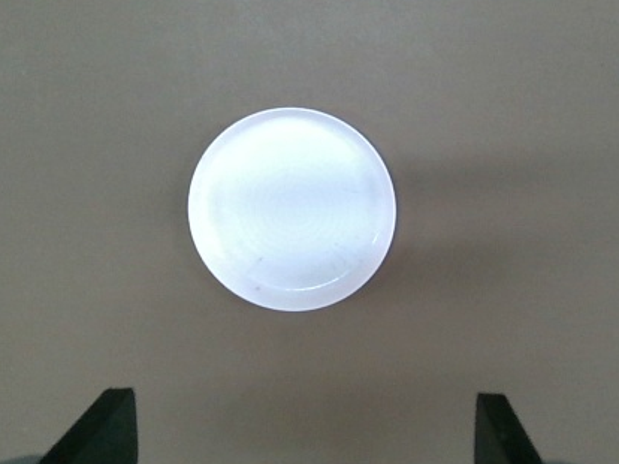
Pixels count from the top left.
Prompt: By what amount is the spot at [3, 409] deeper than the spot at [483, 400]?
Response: Around 455 millimeters deeper.

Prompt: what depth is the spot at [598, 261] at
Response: Roughly 528 millimeters.

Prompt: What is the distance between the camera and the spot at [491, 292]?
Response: It's about 541 millimeters away.

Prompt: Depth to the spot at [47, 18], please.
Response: Close to 511 millimeters.

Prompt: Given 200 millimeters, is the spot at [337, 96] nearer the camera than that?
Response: No

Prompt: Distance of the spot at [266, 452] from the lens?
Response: The camera is 594 millimeters from the spot at [266, 452].

